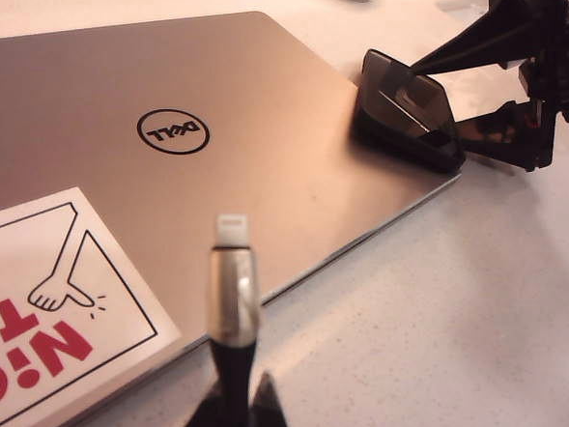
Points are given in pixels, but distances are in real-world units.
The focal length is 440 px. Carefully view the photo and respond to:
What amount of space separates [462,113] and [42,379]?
39.2cm

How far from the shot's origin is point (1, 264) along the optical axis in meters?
0.174

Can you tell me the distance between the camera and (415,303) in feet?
0.807

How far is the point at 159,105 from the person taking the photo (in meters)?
0.264

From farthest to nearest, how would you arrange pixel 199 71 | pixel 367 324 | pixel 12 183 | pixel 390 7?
1. pixel 390 7
2. pixel 199 71
3. pixel 367 324
4. pixel 12 183

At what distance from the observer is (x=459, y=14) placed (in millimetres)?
611

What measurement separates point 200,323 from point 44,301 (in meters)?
0.059

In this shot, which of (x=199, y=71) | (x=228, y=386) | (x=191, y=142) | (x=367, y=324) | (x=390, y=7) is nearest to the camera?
(x=228, y=386)

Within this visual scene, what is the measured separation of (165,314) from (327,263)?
9.0 cm

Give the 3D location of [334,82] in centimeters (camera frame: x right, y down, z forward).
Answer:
(3.9, -10.1, 33.9)

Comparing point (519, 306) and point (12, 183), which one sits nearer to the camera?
point (12, 183)

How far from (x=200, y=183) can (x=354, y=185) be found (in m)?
0.093

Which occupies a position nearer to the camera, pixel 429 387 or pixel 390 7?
pixel 429 387

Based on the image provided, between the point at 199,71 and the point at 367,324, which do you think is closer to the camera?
the point at 367,324

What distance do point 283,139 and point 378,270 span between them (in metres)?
0.099

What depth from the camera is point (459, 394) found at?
8.49 inches

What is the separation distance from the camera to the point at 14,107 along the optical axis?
0.756ft

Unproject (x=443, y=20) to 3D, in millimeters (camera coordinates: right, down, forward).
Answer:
(206, -249, 570)

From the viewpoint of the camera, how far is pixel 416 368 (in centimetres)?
21.9

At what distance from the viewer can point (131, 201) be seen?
211mm

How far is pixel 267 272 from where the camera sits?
0.676 feet

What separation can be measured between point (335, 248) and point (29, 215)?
0.468ft

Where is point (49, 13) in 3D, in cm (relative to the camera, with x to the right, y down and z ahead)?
(-17.9, -15.3, 33.6)
